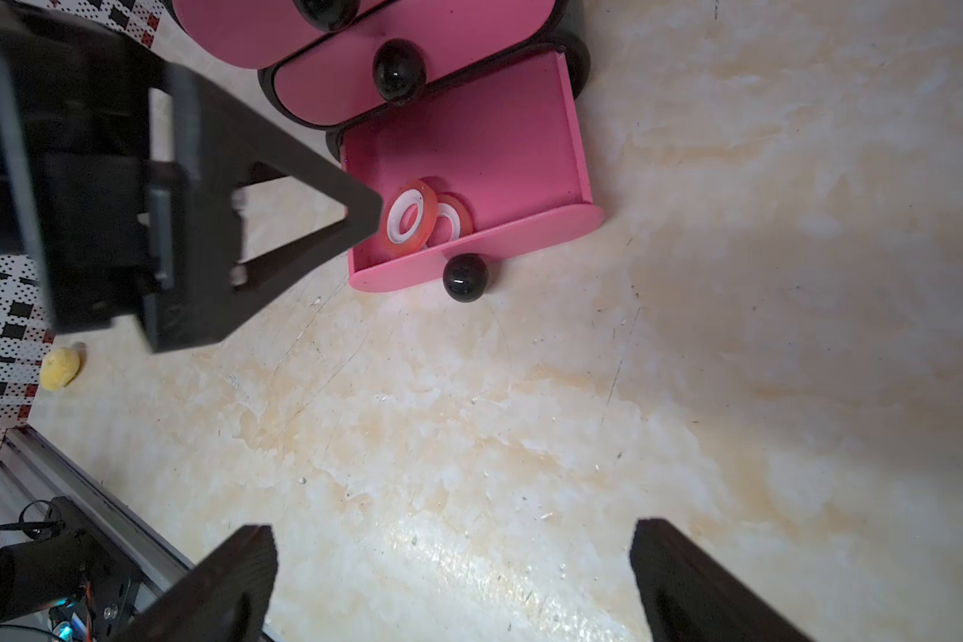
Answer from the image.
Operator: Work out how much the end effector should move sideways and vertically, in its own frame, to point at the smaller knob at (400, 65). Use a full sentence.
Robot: The sideways and vertical offset from the gripper's axis to the smaller knob at (400, 65) is 3cm left and 11cm up.
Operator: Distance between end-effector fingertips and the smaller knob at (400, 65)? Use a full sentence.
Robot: Right now, the smaller knob at (400, 65) is 23cm from the gripper tips.
